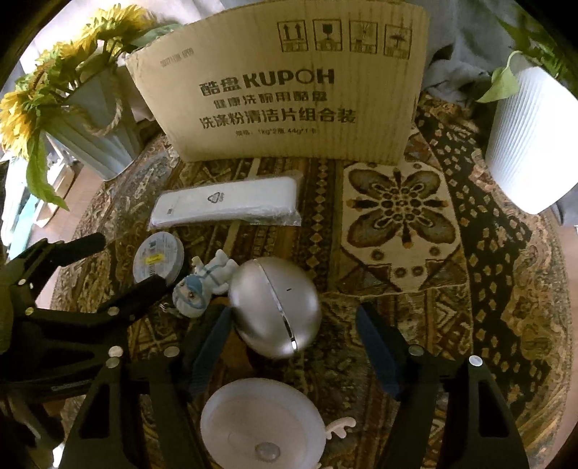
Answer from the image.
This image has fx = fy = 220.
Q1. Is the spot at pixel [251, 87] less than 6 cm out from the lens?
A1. no

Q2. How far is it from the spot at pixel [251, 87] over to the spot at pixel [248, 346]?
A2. 17.7 cm

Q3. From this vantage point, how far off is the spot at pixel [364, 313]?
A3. 9.9 cm

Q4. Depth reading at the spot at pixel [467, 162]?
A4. 17.9 cm

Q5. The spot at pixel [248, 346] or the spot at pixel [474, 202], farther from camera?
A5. the spot at pixel [474, 202]

